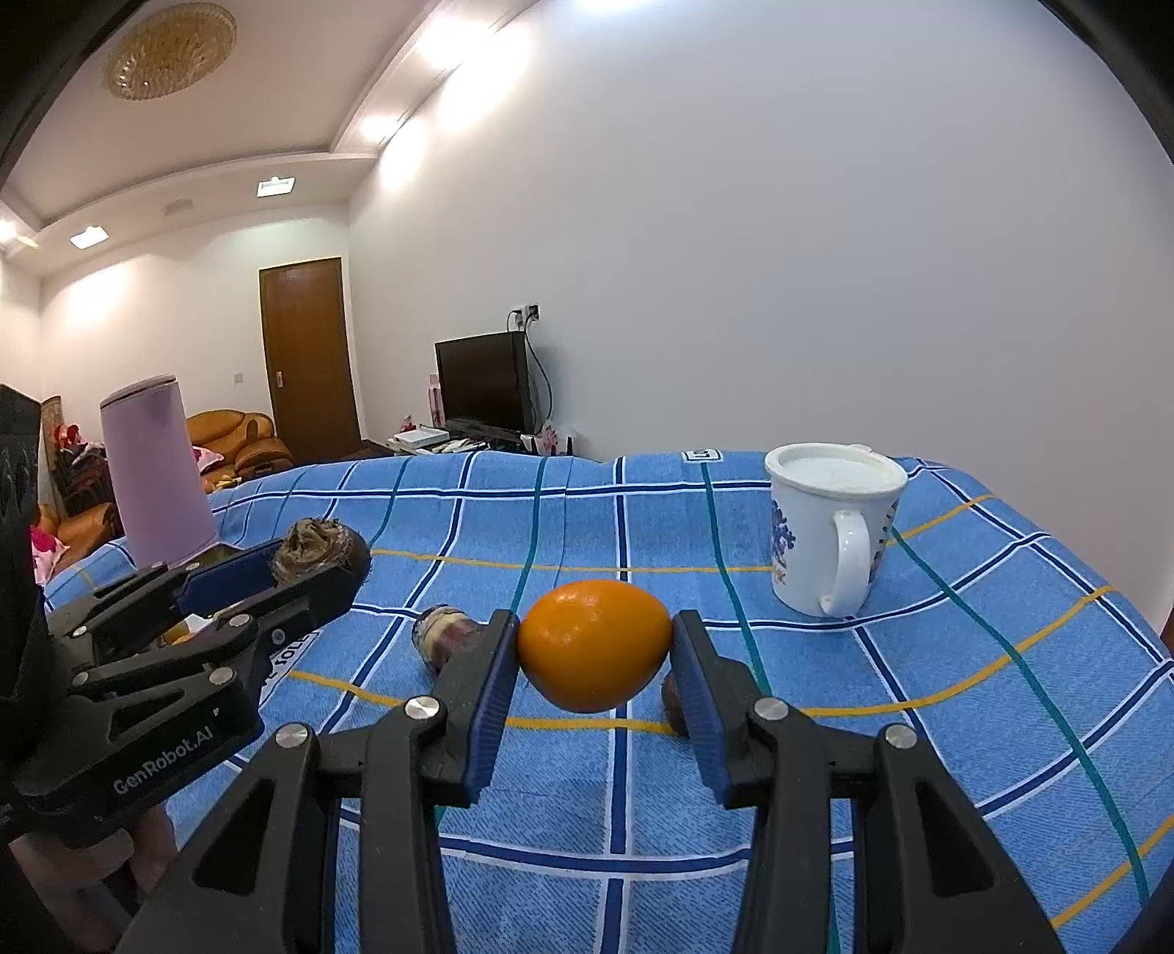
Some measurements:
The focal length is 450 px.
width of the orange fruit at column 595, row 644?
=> roughly 3.6 cm
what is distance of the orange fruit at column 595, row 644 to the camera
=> roughly 10.3 cm
